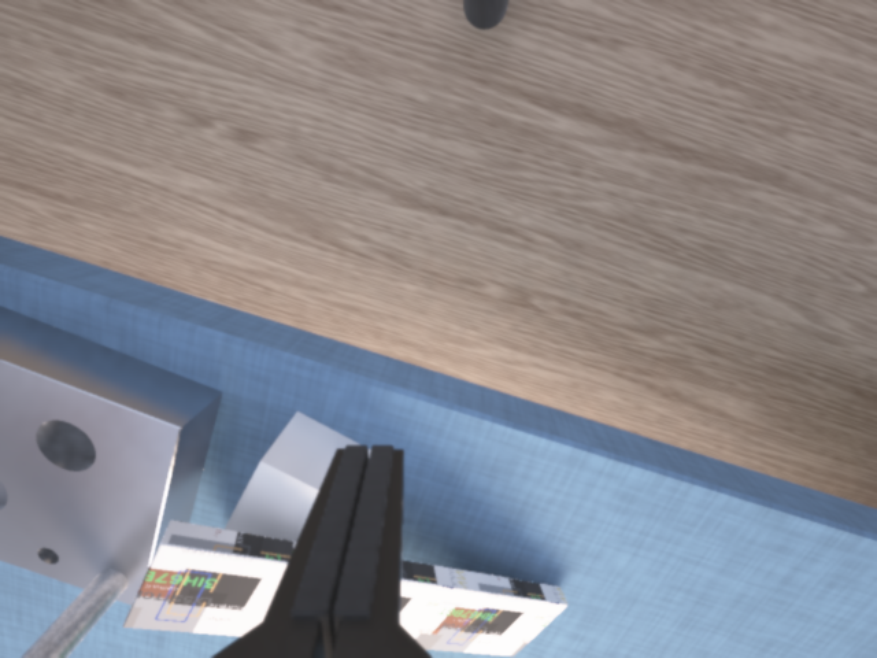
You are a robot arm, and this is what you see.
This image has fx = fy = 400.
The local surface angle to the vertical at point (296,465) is 0°.
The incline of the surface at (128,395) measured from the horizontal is 90°.
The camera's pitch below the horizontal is 70°.
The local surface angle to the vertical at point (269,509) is 90°.
